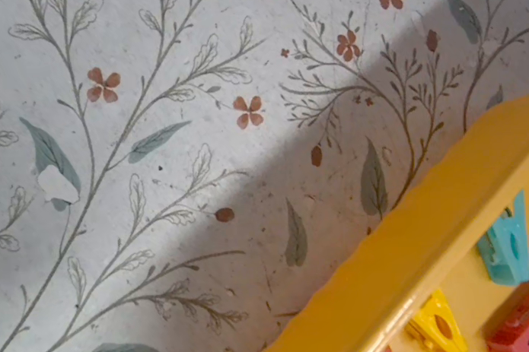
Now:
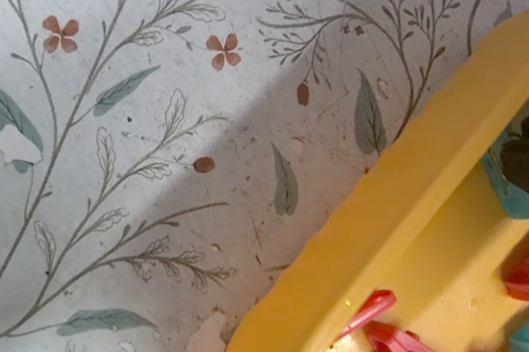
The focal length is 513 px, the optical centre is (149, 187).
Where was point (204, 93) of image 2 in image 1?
[228, 149]
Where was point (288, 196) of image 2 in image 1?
[298, 249]
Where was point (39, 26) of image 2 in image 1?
[84, 77]
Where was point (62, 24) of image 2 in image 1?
[105, 76]
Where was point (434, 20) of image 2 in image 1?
[435, 97]
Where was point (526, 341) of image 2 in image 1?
out of view
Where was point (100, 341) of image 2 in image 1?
out of view
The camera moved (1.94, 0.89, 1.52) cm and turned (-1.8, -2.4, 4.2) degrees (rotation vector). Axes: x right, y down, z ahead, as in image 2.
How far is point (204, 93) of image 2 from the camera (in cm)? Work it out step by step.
In image 1: (228, 149)
Lens distortion: small, but non-square pixels can throw off triangulation
Estimated depth ≈ 19.2 cm
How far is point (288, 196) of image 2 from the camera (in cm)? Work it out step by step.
In image 1: (298, 249)
Lens distortion: small
Corrected for the turn = (298, 249) rotated by (1.8, 2.4, -4.2) degrees = (325, 221)
Parallax in x = 325 − 288 = 37 px
Pixels from centre = 325 − 149 = 176 px
Depth = (focal length × move right − pixels from centre × move ahead) / parallax = (513 × 1.94 − 176 × 1.52) / 37 = (995.22 − 267.52) / 37 = 727.7 / 37 = 19.7 cm
